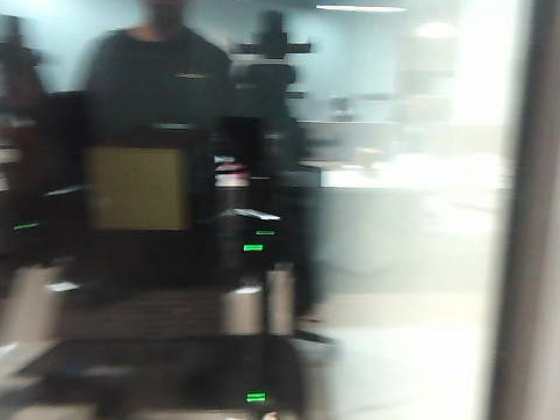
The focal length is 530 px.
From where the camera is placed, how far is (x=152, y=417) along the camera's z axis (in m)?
1.078

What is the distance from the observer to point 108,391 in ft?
3.550

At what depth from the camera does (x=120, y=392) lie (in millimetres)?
1091

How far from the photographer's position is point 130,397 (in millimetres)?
1101

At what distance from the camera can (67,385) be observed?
3.758 feet
